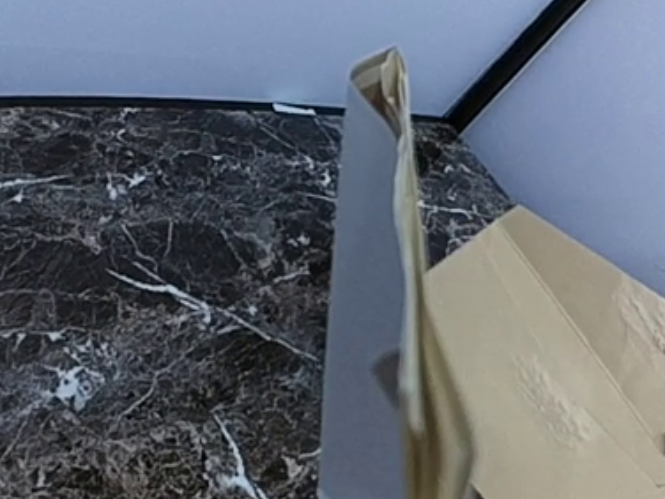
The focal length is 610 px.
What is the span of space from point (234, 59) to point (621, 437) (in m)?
0.49

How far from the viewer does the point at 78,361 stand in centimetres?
34.6

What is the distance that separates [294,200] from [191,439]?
0.903ft

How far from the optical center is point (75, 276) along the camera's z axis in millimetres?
382

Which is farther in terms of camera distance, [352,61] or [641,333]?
[352,61]

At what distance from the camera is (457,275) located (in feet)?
1.18

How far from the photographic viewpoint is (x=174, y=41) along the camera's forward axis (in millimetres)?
535

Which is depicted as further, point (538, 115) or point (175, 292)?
point (538, 115)

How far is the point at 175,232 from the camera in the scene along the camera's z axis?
463mm

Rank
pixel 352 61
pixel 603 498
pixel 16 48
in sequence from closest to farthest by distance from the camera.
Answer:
pixel 603 498 < pixel 16 48 < pixel 352 61

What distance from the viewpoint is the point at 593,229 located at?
0.87 metres

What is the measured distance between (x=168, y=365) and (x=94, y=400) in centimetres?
6.0

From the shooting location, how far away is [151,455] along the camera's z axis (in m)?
0.34

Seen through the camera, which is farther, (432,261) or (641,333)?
(432,261)

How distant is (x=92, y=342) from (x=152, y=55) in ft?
0.96

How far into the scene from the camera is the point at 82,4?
0.44 metres

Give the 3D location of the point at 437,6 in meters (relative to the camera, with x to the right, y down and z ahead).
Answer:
(0.126, -0.305, 0.711)

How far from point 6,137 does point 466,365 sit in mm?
371

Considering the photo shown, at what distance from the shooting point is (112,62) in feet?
1.68

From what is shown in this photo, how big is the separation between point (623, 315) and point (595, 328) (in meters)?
0.02

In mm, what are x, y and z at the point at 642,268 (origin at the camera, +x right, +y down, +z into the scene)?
(461, 27, 824)

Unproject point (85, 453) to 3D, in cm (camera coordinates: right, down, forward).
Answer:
(-14.1, 11.3, 31.2)

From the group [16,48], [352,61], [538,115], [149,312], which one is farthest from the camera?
[538,115]
